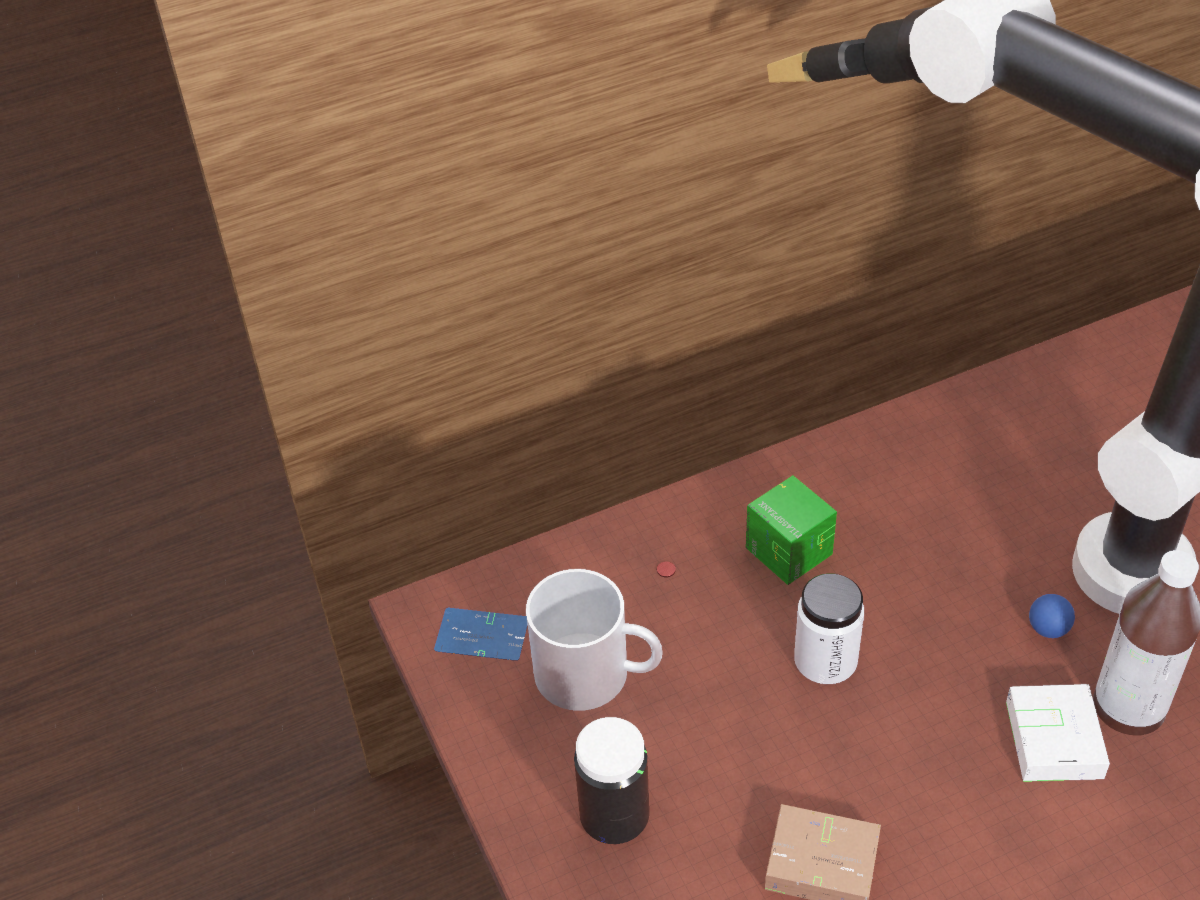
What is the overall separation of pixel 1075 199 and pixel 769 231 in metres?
0.501

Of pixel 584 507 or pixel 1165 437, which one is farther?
pixel 584 507

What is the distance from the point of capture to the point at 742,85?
1799 mm

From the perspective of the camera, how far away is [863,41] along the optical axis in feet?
4.951

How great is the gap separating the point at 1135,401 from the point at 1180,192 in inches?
25.77

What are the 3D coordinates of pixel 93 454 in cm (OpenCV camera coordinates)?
(-91.1, 0.8, 288.0)

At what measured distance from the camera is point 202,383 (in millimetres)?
2993

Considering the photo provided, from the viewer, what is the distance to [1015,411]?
1.769 meters

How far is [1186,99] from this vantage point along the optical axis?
4.133 ft

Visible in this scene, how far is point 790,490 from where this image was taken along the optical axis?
1.613 metres

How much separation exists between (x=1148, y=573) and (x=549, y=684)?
0.591m

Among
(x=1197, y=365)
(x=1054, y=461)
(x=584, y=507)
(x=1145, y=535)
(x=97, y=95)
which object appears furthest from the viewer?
(x=97, y=95)

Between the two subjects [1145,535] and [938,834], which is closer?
[938,834]

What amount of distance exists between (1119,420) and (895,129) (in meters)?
0.460

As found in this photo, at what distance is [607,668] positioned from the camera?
149.3cm

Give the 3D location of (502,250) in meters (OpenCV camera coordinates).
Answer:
(-0.110, -0.225, 1.809)

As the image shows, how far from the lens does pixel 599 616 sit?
1.555m
